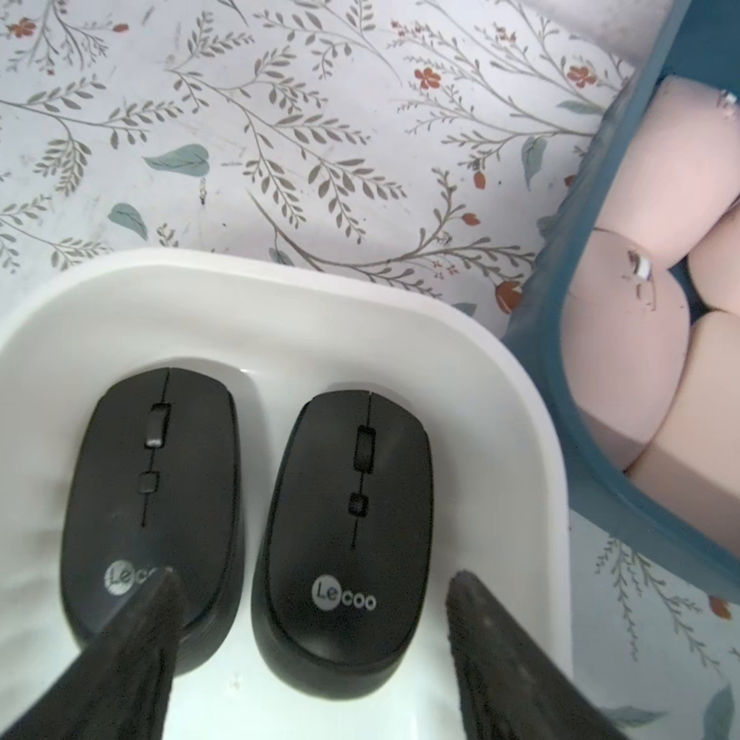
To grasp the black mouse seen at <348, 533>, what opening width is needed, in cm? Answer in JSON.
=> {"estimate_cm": 6}
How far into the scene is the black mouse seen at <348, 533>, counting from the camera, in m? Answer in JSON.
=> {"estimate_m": 0.14}
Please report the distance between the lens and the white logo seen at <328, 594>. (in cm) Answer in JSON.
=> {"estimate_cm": 14}
